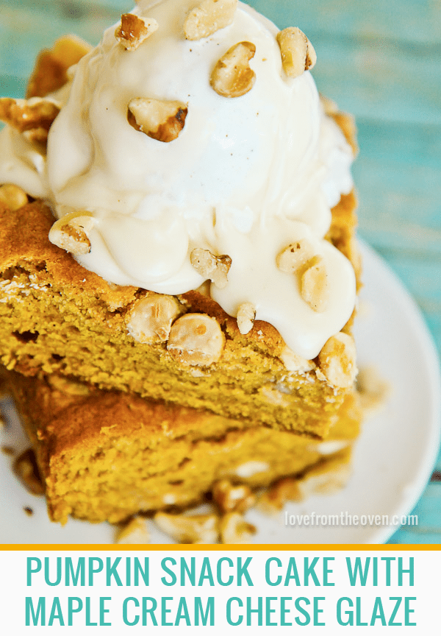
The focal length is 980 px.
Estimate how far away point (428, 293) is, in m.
0.254
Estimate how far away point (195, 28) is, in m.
0.165
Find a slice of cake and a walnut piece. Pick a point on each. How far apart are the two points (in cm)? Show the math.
Slice of cake: at (156, 449), depth ~ 19.5 cm
Walnut piece: at (56, 65), depth ~ 20.7 cm
Offset in the image plane ~ 8.2 cm
Depth offset = 20.7 - 19.5 = 1.2 cm
Total distance = sqrt(offset in the image plane**2 + depth offset**2) = sqrt(8.2**2 + 1.2**2) = 8.3 cm
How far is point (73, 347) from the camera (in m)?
0.191
